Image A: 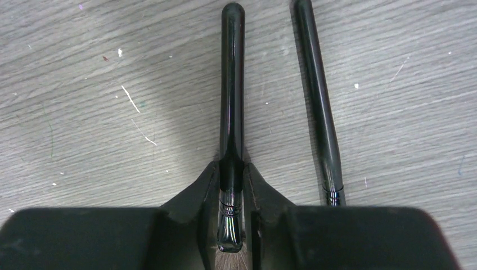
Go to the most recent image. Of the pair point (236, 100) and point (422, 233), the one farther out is point (236, 100).
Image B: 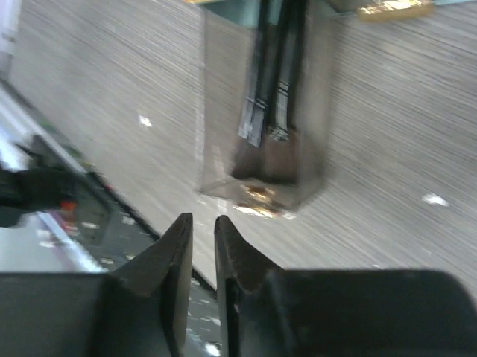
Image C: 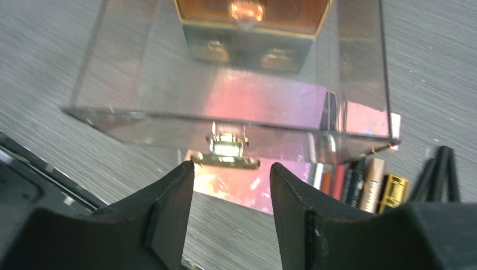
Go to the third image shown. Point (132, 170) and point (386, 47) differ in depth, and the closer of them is point (132, 170).
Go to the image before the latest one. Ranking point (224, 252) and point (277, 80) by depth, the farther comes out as point (277, 80).
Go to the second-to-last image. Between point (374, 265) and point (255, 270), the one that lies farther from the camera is point (374, 265).
